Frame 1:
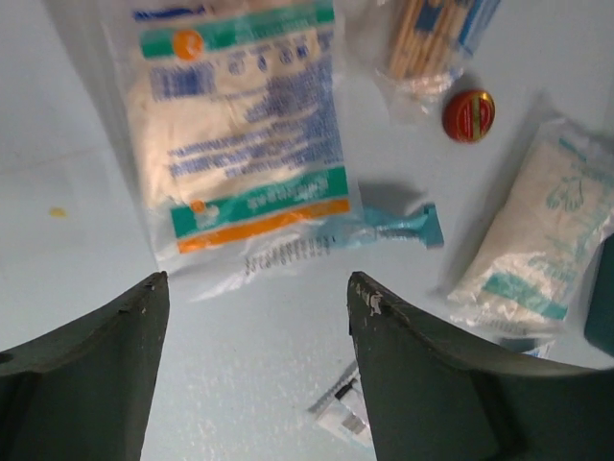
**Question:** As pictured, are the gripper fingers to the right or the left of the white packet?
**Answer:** Left

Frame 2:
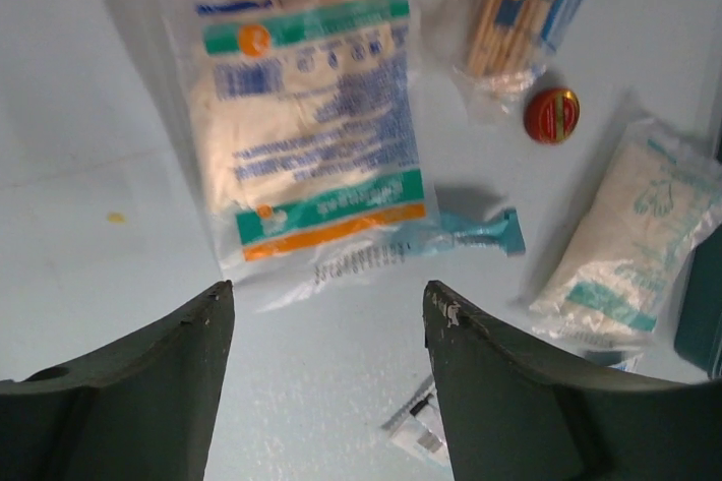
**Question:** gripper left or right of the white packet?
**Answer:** Left

